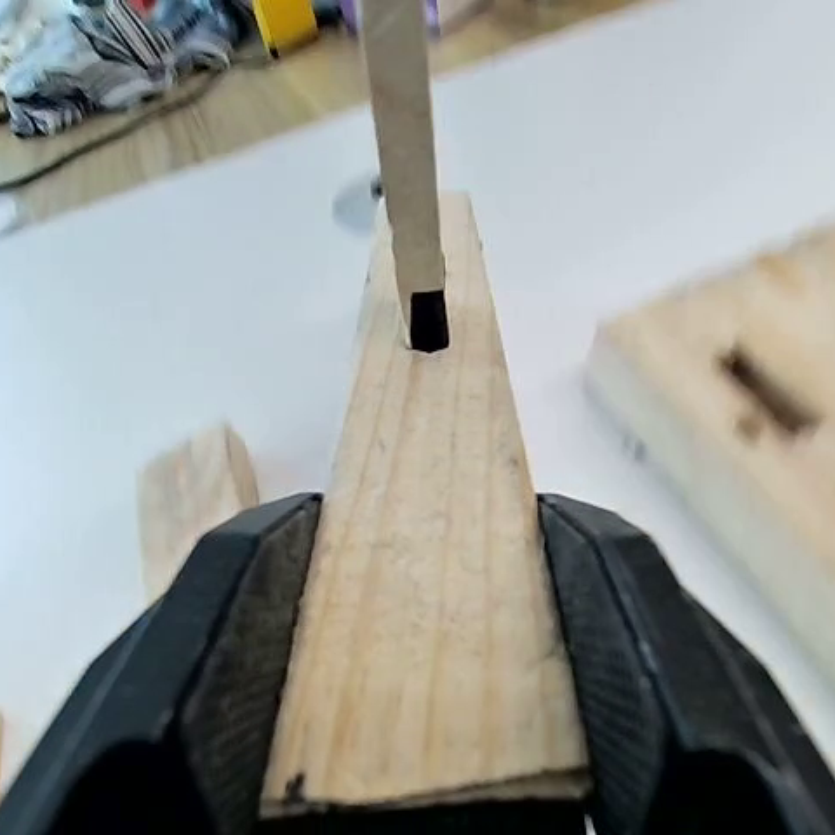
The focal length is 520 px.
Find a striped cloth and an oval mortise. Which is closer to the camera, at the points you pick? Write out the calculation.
Striped cloth: at (103, 60), depth ≈ 51.5 cm
Oval mortise: at (783, 407), depth ≈ 14.7 cm
Depths: 14.7 < 51.5
Closer: oval mortise
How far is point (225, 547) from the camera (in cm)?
7.2
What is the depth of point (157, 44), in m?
0.529
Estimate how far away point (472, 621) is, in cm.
7.8
